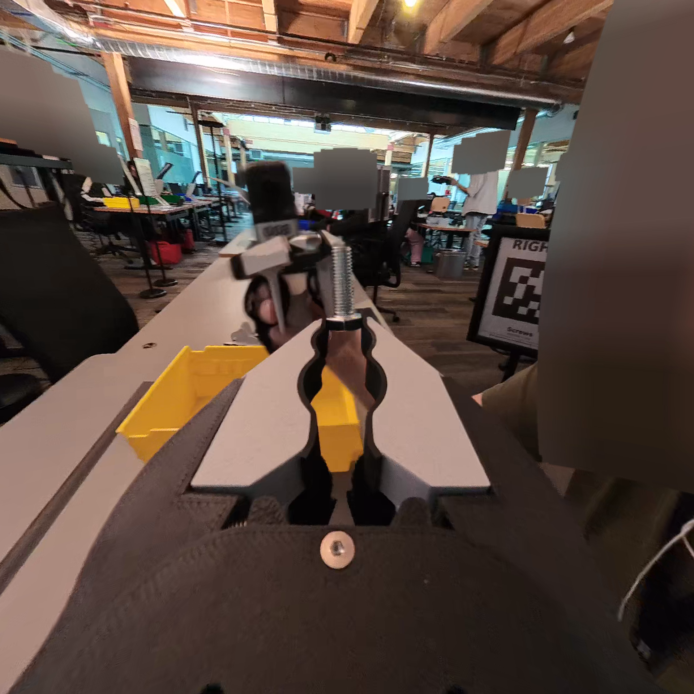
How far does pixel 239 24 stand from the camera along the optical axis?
4.291 meters

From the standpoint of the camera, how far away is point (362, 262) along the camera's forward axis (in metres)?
2.169

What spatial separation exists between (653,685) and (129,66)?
23.935ft

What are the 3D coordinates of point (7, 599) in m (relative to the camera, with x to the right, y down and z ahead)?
(-0.320, 0.238, 0.275)

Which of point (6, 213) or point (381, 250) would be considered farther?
point (381, 250)

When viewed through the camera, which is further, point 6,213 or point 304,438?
point 6,213

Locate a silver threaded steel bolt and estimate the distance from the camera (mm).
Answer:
[341,279], 132 mm

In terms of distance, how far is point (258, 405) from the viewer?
0.279 ft

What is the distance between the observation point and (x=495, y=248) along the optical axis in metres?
0.692

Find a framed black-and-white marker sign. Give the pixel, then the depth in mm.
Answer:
[514,289], 710 mm

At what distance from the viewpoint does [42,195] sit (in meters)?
3.187

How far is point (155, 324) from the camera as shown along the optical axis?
2.917 feet

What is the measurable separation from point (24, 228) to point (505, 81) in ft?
22.042

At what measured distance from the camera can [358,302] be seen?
117.8cm

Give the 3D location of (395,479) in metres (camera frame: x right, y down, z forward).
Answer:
(0.011, 0.031, 0.068)

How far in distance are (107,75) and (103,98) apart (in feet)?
2.207

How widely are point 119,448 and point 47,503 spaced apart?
3.67 inches

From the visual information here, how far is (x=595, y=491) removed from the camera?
0.307 metres

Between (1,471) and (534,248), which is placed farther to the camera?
(534,248)
